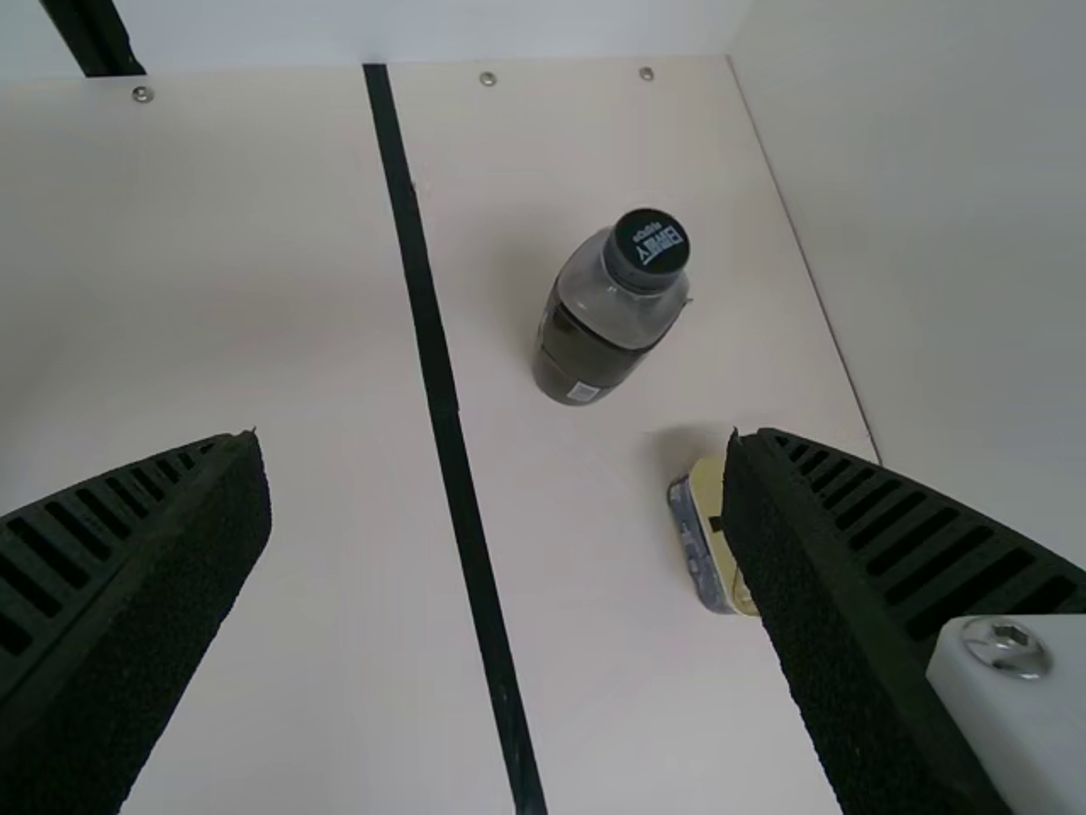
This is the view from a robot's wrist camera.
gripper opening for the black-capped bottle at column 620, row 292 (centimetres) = 6
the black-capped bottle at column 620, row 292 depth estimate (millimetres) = 337
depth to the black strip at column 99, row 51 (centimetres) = 46
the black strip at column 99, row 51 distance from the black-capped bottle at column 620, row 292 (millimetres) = 416
